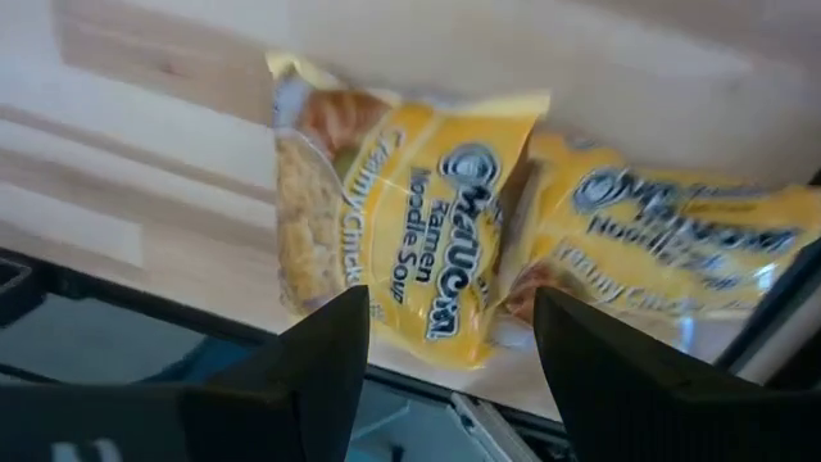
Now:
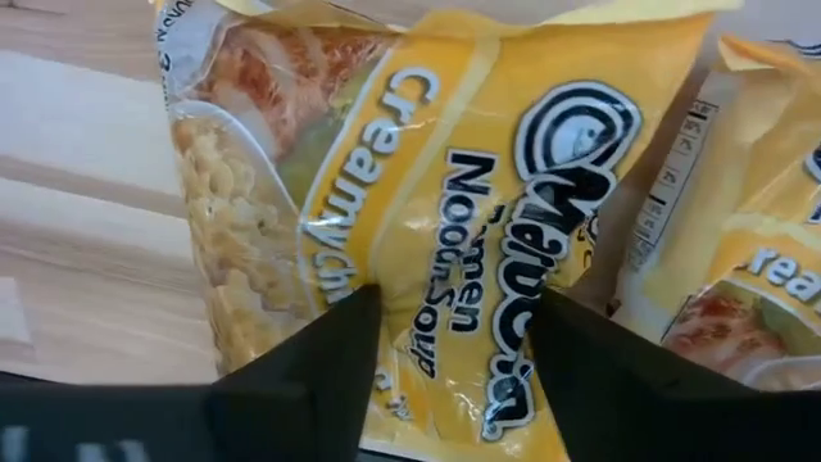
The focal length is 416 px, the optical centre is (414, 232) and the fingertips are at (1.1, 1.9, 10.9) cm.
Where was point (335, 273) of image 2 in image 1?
[352, 232]
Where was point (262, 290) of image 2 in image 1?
[313, 230]
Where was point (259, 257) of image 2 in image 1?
[316, 212]
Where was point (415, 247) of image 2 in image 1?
[395, 220]
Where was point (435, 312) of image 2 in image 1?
[406, 269]
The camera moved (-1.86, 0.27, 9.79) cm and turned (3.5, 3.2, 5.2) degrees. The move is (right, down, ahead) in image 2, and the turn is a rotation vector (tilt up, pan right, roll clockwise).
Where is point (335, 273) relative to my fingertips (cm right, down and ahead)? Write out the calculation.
In image 1: (352, 232)
Lens distortion: small, but the shift is too small to rely on once the turn is undone
Estimated depth ≈ 9.5 cm
Right of the camera = (x - centre x) * depth / focal length = (335 - 414) * 9.5 / 416 = -1.8 cm
Down from the camera = (y - centre y) * depth / focal length = (273 - 232) * 9.5 / 416 = 0.9 cm
From the fingertips = (right, down, depth) - fingertips = (-1.8, 0.9, 9.5) - (1.1, 1.9, 10.9) = (-2.9, -1.0, -1.4) cm
Would closing now pinch that exact spot? maybe
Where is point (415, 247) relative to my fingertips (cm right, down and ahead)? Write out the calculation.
In image 1: (395, 220)
Lens distortion: small
Without the rotation = (395, 220) rotated by (-3.5, -3.2, -5.2) degrees = (372, 248)
Parallax in x = 372 - 415 = -43 px
Pixels from centre = 372 - 414 = -42 px
Depth = (focal length * move right - pixels from centre * move ahead) / parallax = (416 * (-1.86) - (-42) * 9.79) / (-43) = (-773.76 - (-411.18)) / (-43) = -362.58 / (-43) = 8.4 cm
Right of the camera = (x - centre x) * depth / focal length = (415 - 414) * 8.4 / 416 = 0.0 cm
Down from the camera = (y - centre y) * depth / focal length = (247 - 232) * 8.4 / 416 = 0.3 cm
From the fingertips = (right, down, depth) - fingertips = (0.0, 0.3, 8.4) - (1.1, 1.9, 10.9) = (-1.1, -1.6, -2.5) cm
Would closing now pinch that exact spot? no
